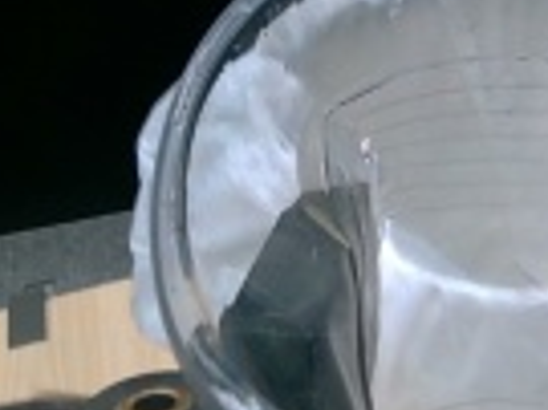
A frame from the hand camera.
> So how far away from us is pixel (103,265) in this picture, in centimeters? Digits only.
151.2
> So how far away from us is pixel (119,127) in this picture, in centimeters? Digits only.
133.1
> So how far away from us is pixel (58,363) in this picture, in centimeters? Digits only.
53.1
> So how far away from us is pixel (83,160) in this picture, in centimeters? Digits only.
136.1
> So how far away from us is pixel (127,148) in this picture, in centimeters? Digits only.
135.8
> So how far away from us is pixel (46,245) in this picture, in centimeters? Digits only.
158.3
